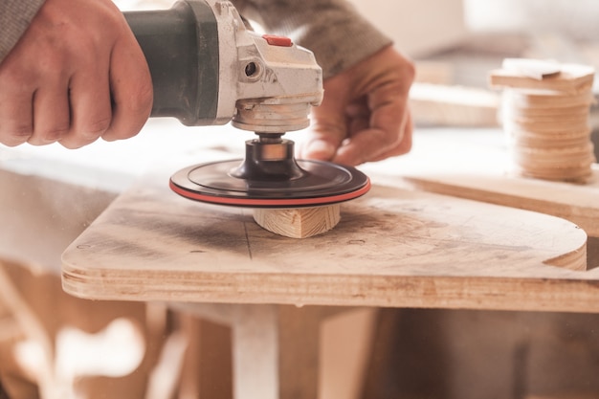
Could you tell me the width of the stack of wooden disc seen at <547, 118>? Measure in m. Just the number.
0.071

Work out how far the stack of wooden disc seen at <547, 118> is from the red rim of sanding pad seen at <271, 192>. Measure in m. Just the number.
0.257

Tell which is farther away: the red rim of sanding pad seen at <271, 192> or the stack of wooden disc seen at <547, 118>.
stack of wooden disc

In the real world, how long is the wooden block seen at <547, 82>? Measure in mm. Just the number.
80

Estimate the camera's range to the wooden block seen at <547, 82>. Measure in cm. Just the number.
87.5

